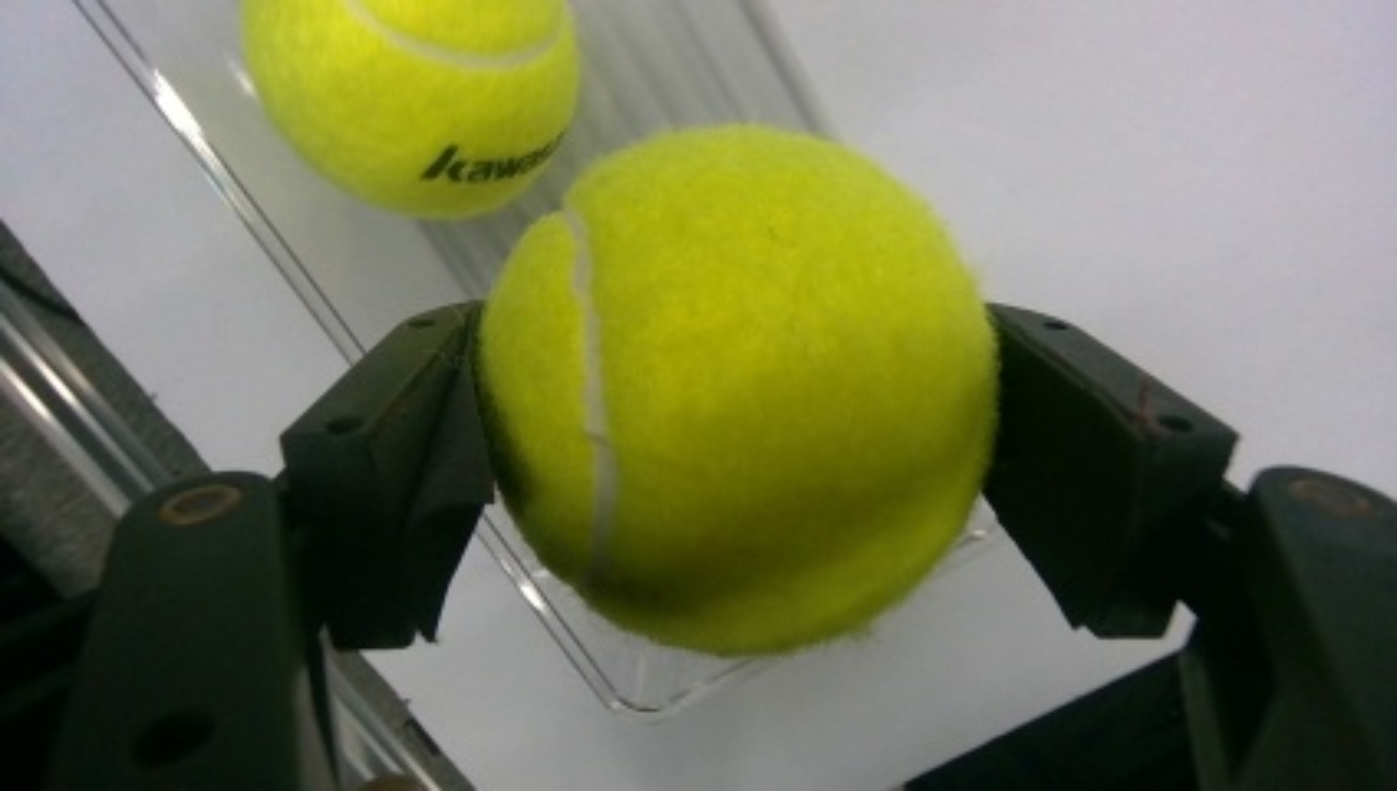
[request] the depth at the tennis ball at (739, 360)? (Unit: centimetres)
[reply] 7.5 centimetres.
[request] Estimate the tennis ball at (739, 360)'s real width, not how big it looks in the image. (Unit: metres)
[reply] 0.065 metres.
